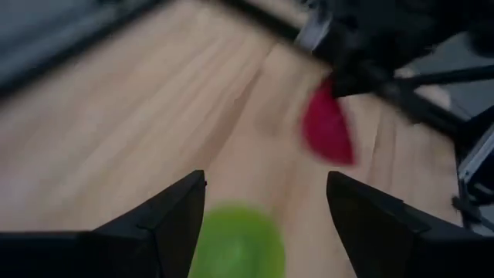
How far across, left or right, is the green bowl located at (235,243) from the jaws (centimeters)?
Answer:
2.9 cm left, approximately.
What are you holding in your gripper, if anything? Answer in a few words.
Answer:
Nothing that can be seen.
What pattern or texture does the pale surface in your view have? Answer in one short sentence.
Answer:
It has a wood-like look with blurry light and darker tan streaks.
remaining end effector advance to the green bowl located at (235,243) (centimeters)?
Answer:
Approximately 15.8 cm.
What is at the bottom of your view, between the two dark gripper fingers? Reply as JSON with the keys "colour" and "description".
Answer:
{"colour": "bright green", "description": "a blurry rounded object, cut off by the bottom edge of the view"}
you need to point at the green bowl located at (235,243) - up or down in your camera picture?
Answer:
Head down to aim at the green bowl located at (235,243).
